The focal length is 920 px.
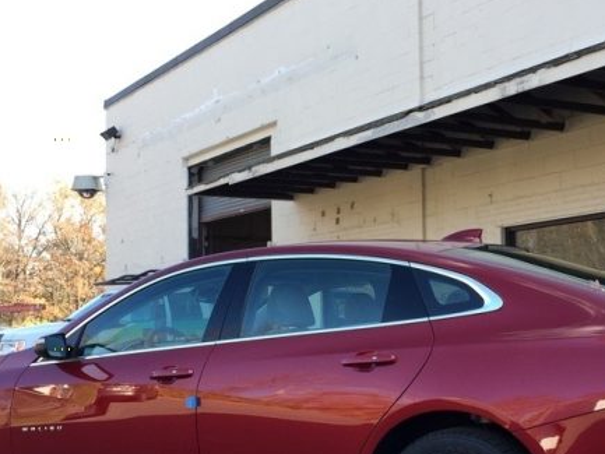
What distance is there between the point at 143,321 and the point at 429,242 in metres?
1.56

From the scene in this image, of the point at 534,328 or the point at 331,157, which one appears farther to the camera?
the point at 331,157

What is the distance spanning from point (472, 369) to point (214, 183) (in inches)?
440

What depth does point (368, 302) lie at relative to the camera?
4.15 m

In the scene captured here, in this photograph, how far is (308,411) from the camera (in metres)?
3.99

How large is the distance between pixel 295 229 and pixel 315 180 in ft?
6.24

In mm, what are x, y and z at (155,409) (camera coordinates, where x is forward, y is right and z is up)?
(4453, -714, -892)

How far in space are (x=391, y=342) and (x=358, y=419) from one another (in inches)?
14.1

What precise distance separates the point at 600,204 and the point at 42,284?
61462 millimetres

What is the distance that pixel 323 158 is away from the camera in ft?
41.2

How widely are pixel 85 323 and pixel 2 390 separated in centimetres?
62

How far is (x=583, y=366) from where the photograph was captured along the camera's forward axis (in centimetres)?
348

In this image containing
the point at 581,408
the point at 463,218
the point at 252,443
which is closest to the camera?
the point at 581,408

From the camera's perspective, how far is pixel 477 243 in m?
4.73

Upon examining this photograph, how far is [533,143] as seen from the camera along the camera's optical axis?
36.9ft

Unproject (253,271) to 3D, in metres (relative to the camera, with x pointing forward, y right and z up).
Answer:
(4.61, -0.24, -0.23)

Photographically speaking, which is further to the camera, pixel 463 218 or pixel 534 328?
pixel 463 218

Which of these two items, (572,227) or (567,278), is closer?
(567,278)

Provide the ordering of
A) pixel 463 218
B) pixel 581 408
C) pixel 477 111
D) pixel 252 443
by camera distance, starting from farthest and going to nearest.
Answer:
1. pixel 463 218
2. pixel 477 111
3. pixel 252 443
4. pixel 581 408

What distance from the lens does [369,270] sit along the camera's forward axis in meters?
4.24

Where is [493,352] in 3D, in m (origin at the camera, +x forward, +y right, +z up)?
(3.67, 0.78, -0.51)

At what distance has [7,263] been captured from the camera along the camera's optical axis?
67.8m

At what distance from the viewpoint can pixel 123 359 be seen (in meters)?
4.70
